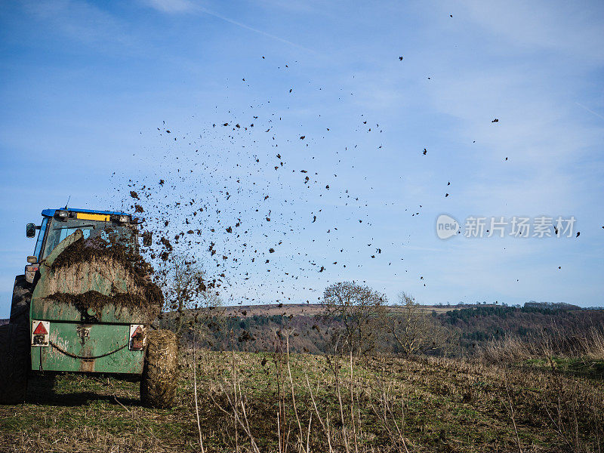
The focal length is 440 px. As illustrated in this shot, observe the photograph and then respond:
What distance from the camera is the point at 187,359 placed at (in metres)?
16.1

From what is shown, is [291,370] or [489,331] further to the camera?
[489,331]

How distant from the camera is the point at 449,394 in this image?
11516 mm

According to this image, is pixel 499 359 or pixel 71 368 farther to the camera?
pixel 499 359

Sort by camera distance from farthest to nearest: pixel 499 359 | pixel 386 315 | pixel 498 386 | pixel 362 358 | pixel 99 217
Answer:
pixel 386 315, pixel 499 359, pixel 362 358, pixel 498 386, pixel 99 217

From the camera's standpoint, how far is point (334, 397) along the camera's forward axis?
9914 mm

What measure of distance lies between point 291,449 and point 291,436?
2.58 feet

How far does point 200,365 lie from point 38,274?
552 centimetres

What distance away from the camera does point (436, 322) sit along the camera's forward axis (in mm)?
52250

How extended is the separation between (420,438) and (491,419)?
8.46 ft

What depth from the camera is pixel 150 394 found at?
790 centimetres

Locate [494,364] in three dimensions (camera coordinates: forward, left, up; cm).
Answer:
(2350, -1022, -730)

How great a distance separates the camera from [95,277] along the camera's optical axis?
7.98 meters

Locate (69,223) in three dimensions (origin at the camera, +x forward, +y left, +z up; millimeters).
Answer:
(10016, 5241, 77)

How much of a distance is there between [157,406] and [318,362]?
29.5 feet

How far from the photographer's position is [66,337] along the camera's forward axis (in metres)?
7.67

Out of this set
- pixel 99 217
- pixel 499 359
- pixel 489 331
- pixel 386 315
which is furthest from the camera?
pixel 489 331

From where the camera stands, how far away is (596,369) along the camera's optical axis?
18.7 m

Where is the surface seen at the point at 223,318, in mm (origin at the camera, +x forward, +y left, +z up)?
(25750, 4579, -5324)

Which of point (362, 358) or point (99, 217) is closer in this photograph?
point (99, 217)

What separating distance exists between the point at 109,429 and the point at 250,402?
2907 millimetres

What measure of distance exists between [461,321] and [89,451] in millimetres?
78943

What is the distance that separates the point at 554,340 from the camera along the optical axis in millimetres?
26750
